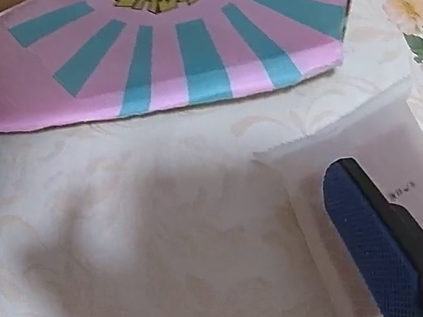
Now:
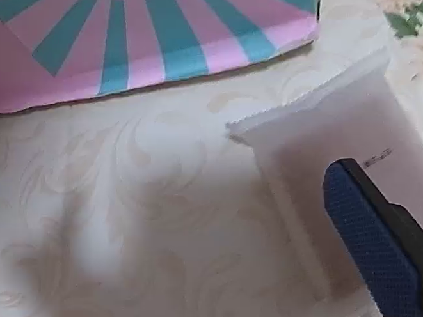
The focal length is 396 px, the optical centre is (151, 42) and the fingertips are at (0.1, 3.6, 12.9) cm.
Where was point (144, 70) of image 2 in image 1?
[167, 92]
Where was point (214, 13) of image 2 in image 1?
[242, 39]
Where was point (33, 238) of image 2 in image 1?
[56, 260]
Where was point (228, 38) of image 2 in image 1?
[254, 62]
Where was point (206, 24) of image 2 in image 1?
[233, 49]
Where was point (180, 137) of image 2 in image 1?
[205, 162]
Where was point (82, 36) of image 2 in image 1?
[107, 59]
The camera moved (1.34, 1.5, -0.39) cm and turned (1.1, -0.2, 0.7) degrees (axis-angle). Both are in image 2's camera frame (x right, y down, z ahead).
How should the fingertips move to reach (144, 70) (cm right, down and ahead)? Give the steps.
In image 1: (167, 92)
Lens distortion: small
Without the rotation = (167, 92) rotated by (-1.1, 0.2, -0.7) degrees = (169, 100)
Shift in y = 100 − 70 = 30 px
Pixels from centre = 100 − 42 = 58 px
Depth = (focal length × move down − pixels from centre × move ahead) / shift = (396 × 1.5 − 58 × (-0.39)) / 30 = (594 − (-22.62)) / 30 = 616.62 / 30 = 20.6 cm
Right of the camera = (x − centre x) × depth / focal length = (144 − 151) × 20.6 / 396 = -0.4 cm
Down from the camera = (y − centre y) × depth / focal length = (70 − 42) × 20.6 / 396 = 1.5 cm
From the fingertips = (right, down, depth) − fingertips = (-0.4, 1.5, 20.6) − (0.1, 3.6, 12.9) = (-0.5, -2.1, 7.7) cm
Between the fingers? no
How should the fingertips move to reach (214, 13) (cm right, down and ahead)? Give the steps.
In image 1: (242, 39)
Lens distortion: small
Without the rotation = (242, 39) rotated by (-1.1, 0.2, -0.7) degrees = (243, 45)
Shift in y = 45 − 13 = 32 px
Pixels from centre = 45 − 42 = 3 px
Depth = (focal length × move down − pixels from centre × move ahead) / shift = (396 × 1.5 − 3 × (-0.39)) / 32 = (594 − (-1.17)) / 32 = 595.17 / 32 = 18.6 cm
Right of the camera = (x − centre x) × depth / focal length = (214 − 151) × 18.6 / 396 = 3.0 cm
Down from the camera = (y − centre y) × depth / focal length = (13 − 42) × 18.6 / 396 = -1.4 cm
From the fingertips = (right, down, depth) − fingertips = (3.0, -1.4, 18.6) − (0.1, 3.6, 12.9) = (2.9, -5.0, 5.7) cm
Between the fingers? no
